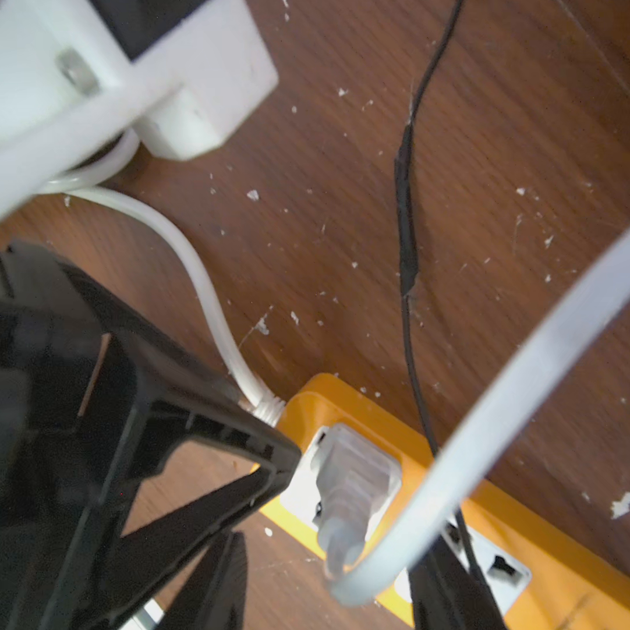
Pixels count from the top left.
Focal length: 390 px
How much should the claw move across and up or down to aim at the orange-yellow power strip? Slide 0.088m right and 0.045m down.
How far does the TCP still need to travel forward to reach the level of the orange-yellow power strip? I'd say 0.011m.
